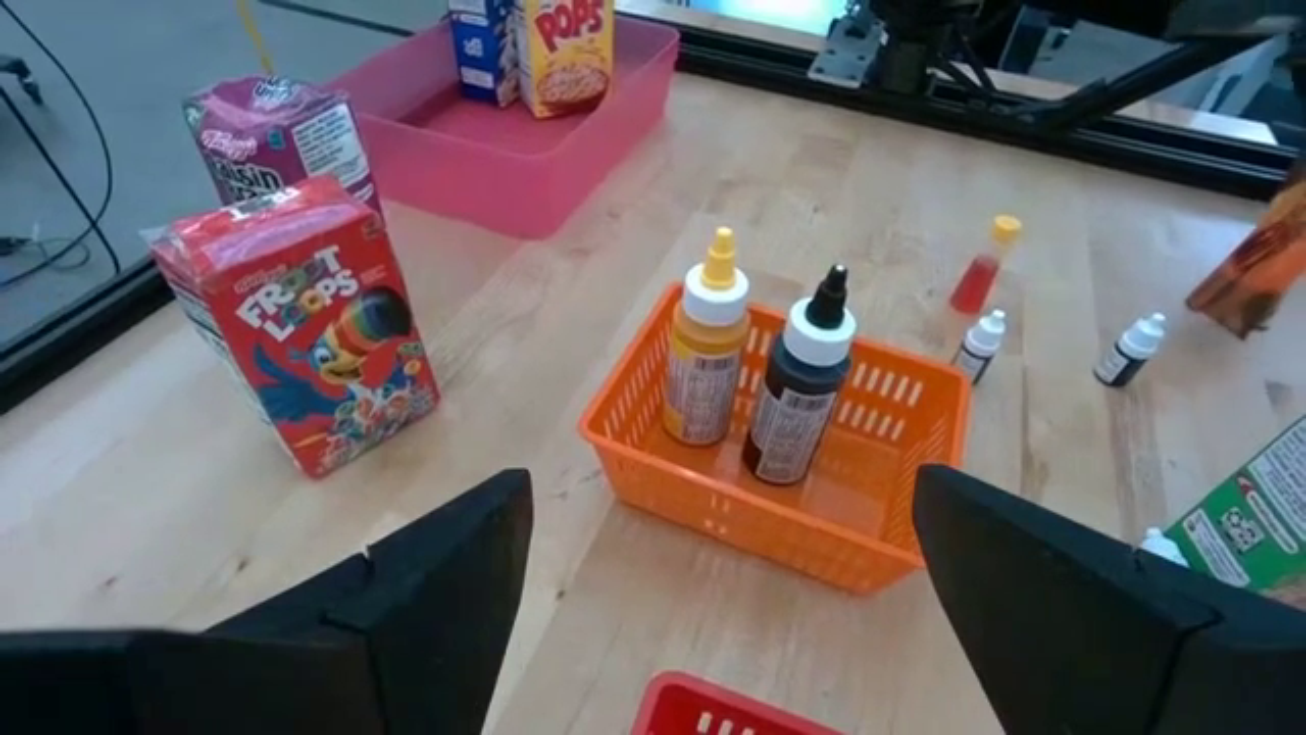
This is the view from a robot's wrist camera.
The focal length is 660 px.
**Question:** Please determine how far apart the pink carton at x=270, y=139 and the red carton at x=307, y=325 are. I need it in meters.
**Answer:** Estimated: 0.106 meters.

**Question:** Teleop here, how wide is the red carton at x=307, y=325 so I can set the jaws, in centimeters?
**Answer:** Somewhere near 7.4 centimeters.

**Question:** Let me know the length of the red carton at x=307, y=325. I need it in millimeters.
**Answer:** That's around 126 millimeters.

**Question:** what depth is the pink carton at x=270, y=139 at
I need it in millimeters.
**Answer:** 309 millimeters or so.

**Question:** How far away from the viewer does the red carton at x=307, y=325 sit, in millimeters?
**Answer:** Around 270 millimeters.

